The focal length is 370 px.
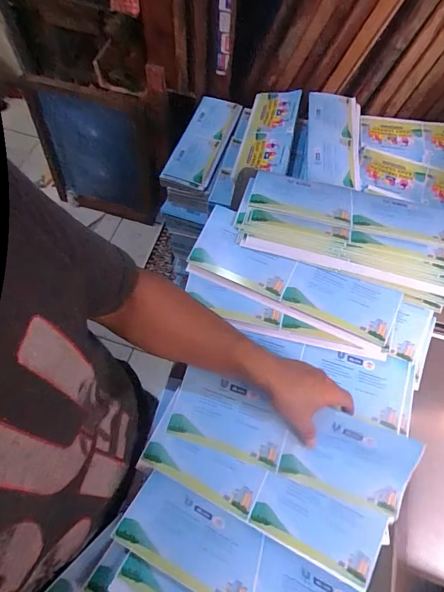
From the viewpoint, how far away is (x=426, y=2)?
835mm

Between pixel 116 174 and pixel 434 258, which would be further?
pixel 116 174

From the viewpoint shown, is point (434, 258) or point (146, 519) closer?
point (146, 519)

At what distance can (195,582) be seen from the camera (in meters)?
0.358

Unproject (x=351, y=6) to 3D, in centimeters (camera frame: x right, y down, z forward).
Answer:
(30.6, -68.7, 86.7)

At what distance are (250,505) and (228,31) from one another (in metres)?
1.116

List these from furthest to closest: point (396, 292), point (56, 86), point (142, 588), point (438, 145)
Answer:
point (56, 86) > point (438, 145) > point (396, 292) > point (142, 588)

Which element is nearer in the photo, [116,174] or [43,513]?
[43,513]

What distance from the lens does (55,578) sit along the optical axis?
0.384 meters

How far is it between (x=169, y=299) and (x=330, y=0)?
0.887 meters

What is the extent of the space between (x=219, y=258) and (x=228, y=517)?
0.345 meters

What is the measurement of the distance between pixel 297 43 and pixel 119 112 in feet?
2.523

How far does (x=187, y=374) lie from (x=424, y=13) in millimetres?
994

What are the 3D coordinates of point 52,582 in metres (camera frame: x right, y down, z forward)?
(-0.178, 0.300, 0.383)

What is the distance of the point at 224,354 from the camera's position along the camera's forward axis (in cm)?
43.0

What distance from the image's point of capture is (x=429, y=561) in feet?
1.428

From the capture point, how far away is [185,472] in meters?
0.469

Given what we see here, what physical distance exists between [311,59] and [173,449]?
1062 mm

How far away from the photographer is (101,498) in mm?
381

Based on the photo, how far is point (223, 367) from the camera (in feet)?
1.446

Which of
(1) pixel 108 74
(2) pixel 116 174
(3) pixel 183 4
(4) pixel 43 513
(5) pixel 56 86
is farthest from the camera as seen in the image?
(2) pixel 116 174

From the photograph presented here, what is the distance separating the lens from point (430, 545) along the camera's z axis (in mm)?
445

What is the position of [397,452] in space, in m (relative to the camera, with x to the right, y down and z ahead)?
(0.214, 0.191, 0.445)
